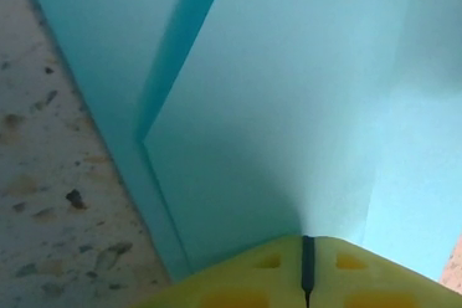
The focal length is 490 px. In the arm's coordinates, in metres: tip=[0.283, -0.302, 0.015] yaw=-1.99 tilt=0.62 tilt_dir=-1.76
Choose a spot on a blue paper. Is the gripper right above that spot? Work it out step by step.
Blue paper: pixel (316, 35)
Where the gripper would land: (296, 249)
Offset right in the image ≈ 0.003 m
Offset up in the image ≈ 0.044 m
Image right, in the arm's axes = (cos(yaw), sin(yaw)) = (cos(-1.99), sin(-1.99)) = (-0.407, -0.913)
Image up, in the arm's axes = (-sin(yaw), cos(yaw)) = (0.913, -0.407)
Move = offset right × image right + offset up × image up = 0.003 × (-0.407, -0.913) + 0.044 × (0.913, -0.407) = (0.039, -0.021) m
Goal = tip + move = (0.283, -0.302) + (0.039, -0.021) = (0.322, -0.323) m
Distance to move = √(0.039² + (-0.021)²) = 0.044 m
Lined up (within 0.02 m)? 0.044 ≥ 0.02, so no
